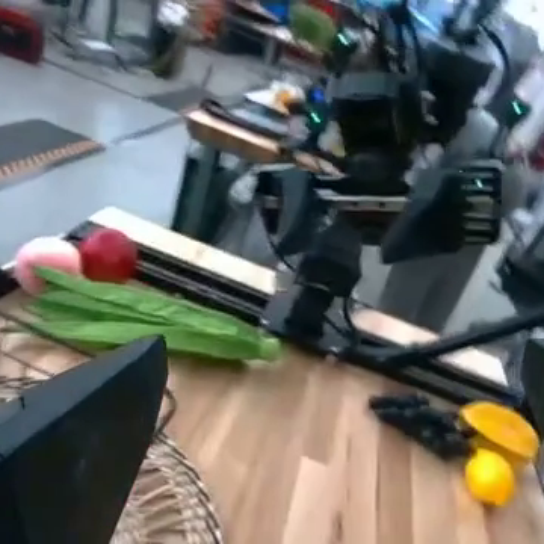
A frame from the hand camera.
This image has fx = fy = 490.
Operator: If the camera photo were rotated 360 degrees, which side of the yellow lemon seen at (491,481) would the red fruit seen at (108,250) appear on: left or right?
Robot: left
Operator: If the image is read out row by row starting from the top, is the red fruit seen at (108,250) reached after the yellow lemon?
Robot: no
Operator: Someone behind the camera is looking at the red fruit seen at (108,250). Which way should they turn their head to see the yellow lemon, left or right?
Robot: right
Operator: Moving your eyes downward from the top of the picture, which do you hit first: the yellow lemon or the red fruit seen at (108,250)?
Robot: the red fruit
